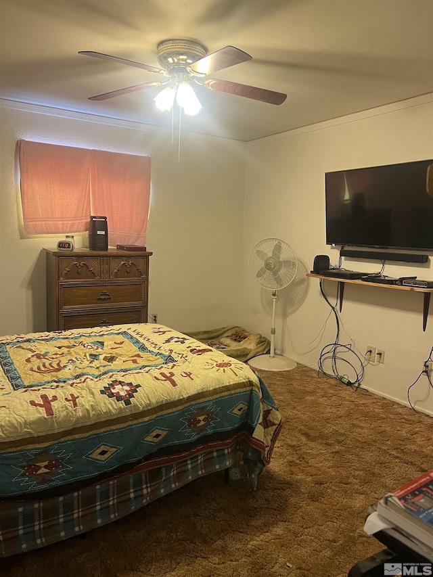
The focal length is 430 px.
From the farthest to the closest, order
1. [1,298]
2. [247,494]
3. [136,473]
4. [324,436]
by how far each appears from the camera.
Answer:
[1,298], [324,436], [247,494], [136,473]

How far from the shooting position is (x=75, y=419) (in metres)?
1.68

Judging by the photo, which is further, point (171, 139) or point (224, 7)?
point (171, 139)

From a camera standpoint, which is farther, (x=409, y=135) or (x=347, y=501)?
(x=409, y=135)

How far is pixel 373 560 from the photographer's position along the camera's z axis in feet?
3.52

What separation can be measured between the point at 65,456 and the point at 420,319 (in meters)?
2.73

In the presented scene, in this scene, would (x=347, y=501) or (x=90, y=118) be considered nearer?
(x=347, y=501)

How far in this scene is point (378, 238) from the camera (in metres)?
3.44

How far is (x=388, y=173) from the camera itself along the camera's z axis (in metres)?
3.31

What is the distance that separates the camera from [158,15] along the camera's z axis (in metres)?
2.09

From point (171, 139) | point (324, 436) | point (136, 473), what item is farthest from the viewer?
point (171, 139)

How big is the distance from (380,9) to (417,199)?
152 cm

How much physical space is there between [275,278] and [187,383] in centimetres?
229

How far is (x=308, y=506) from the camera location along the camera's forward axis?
2.12 m

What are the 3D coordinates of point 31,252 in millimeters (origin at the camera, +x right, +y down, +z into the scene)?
(-1690, -327, 3883)

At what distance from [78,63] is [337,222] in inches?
93.8

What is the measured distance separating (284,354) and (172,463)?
2777 millimetres

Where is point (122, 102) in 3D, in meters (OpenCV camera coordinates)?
(-0.79, -1.55, 3.54)

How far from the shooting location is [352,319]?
12.5ft

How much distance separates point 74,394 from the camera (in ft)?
5.86

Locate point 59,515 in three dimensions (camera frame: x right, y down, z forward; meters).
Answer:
(-0.63, 0.91, 1.70)

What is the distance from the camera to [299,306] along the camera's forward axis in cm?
435

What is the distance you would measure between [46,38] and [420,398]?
138 inches
